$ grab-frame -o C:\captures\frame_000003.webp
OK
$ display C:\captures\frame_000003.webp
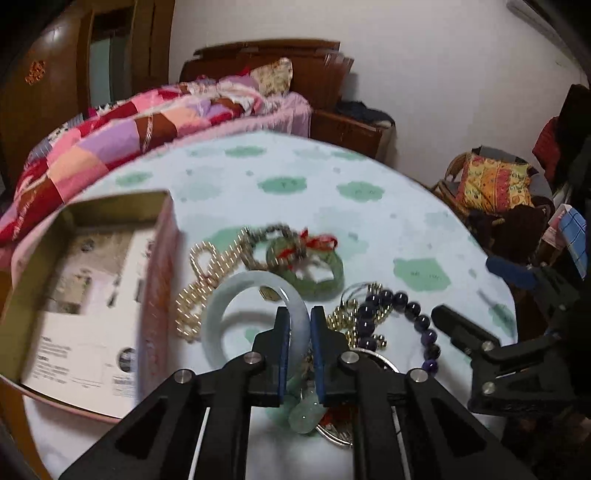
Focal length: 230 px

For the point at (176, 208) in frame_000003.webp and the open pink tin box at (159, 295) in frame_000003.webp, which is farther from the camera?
the point at (176, 208) in frame_000003.webp
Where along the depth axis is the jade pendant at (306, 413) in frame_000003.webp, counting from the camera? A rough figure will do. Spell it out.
eleven centimetres
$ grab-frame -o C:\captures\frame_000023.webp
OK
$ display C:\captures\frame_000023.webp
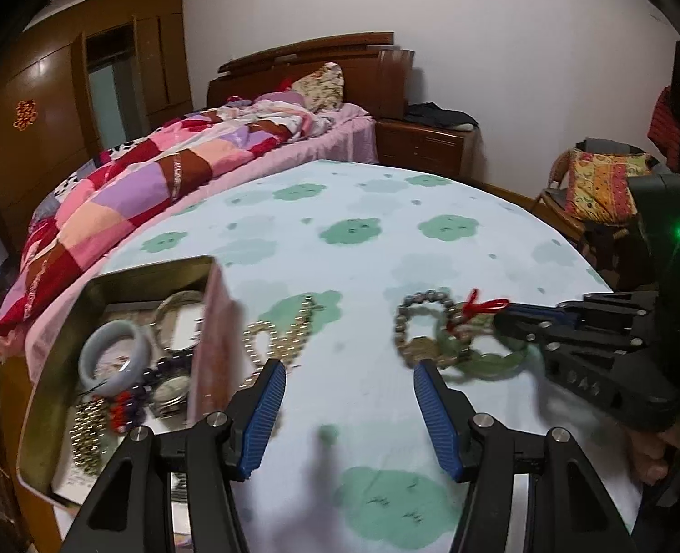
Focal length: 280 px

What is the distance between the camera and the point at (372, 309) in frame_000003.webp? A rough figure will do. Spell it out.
sixteen centimetres
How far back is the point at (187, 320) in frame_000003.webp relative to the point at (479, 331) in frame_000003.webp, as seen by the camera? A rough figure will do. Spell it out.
five centimetres
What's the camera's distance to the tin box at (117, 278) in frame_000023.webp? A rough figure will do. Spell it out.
twenty centimetres
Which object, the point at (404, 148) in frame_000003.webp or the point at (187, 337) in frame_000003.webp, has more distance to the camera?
the point at (404, 148) in frame_000003.webp
